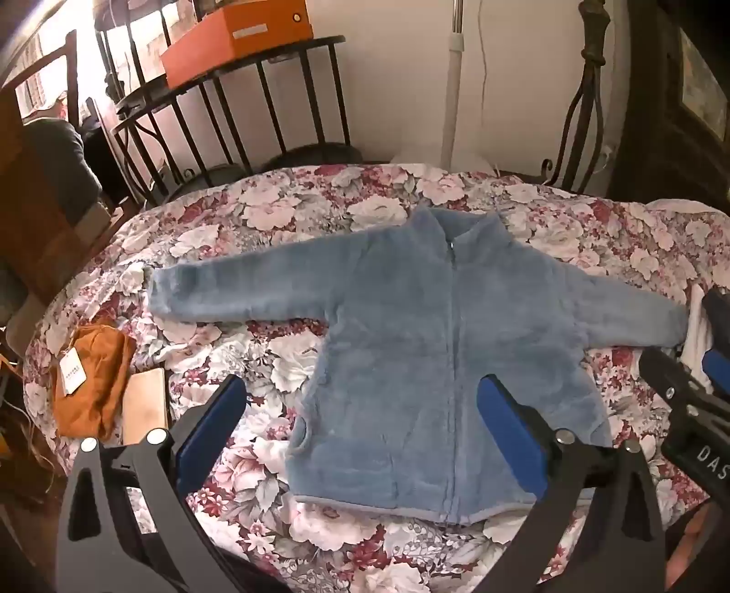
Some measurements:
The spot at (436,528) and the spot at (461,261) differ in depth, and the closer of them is the spot at (436,528).
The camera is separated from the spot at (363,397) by 11.9 inches.
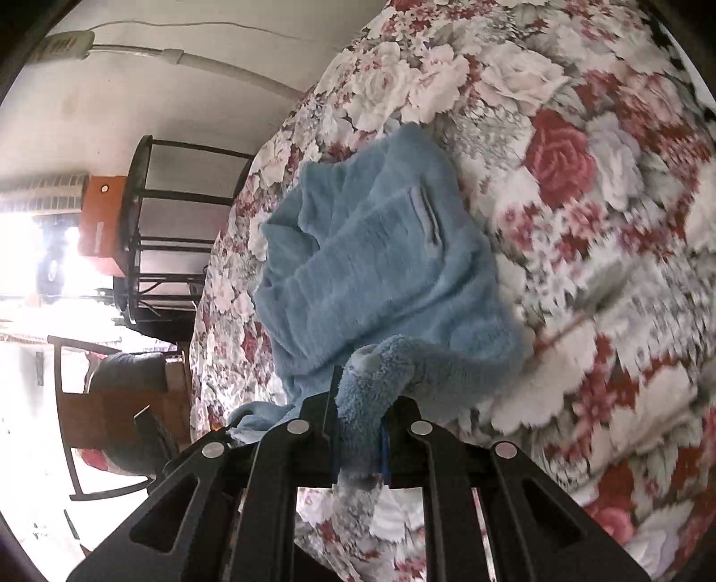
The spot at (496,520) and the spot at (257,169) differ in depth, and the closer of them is the spot at (496,520).
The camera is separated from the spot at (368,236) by 10.8 inches.
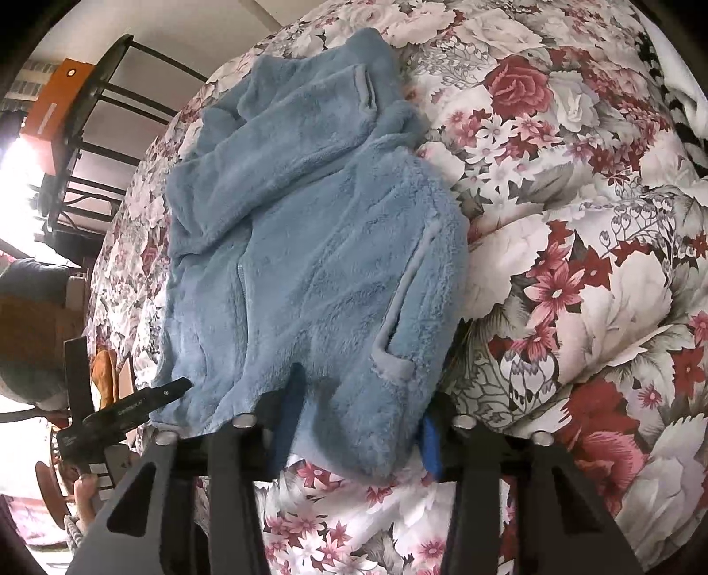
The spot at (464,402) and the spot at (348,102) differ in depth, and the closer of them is the spot at (464,402).
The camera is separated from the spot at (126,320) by 16.2 inches.
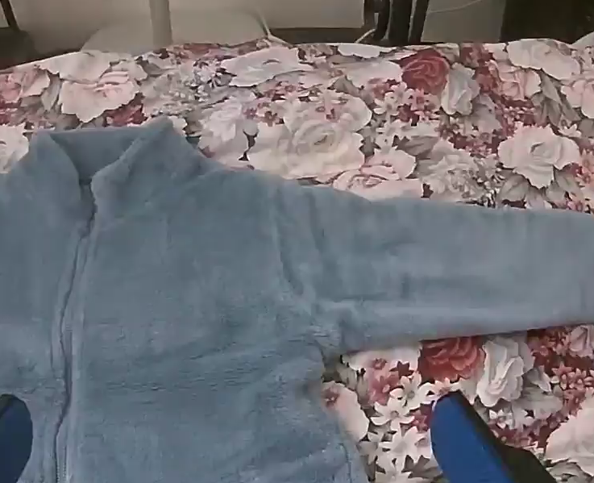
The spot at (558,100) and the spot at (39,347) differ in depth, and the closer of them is the spot at (39,347).
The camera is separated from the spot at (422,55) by 19.9 inches.
